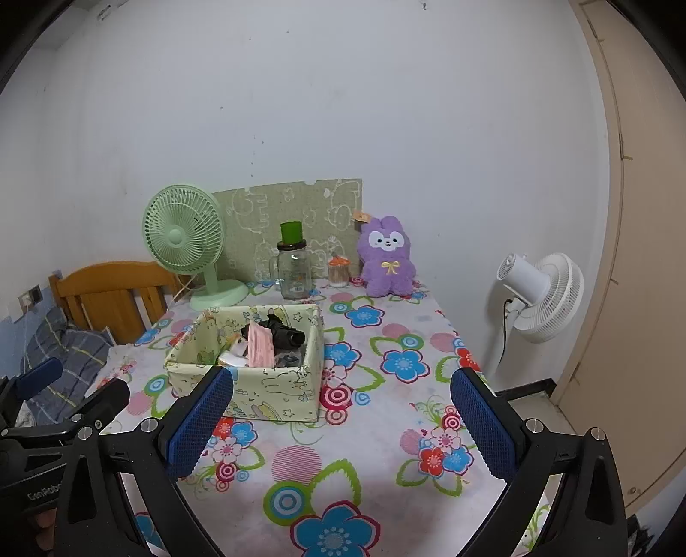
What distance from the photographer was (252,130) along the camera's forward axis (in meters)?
0.597

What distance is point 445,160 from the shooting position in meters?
0.643

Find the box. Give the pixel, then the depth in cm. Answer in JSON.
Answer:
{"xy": [275, 385], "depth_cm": 28.0}

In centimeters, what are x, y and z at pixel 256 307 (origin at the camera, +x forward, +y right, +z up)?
(40.7, -13.5, -2.2)

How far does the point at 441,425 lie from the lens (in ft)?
0.963

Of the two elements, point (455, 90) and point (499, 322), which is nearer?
point (455, 90)

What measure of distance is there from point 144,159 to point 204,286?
1.590ft

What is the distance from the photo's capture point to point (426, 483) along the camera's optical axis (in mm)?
220

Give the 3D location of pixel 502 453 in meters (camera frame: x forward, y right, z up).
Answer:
(0.060, 0.051, -0.051)

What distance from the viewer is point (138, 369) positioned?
393mm

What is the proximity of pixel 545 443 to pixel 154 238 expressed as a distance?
0.671 meters

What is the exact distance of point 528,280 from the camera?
0.601 meters

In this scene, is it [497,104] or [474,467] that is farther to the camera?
[497,104]

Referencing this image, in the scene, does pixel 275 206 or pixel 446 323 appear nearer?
pixel 446 323

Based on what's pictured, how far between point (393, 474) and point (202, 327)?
345mm

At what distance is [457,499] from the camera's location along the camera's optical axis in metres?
0.194

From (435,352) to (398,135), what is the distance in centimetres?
56.6

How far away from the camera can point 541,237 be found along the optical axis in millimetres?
733

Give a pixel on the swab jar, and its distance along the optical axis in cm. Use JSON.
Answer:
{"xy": [339, 273], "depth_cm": 68.8}
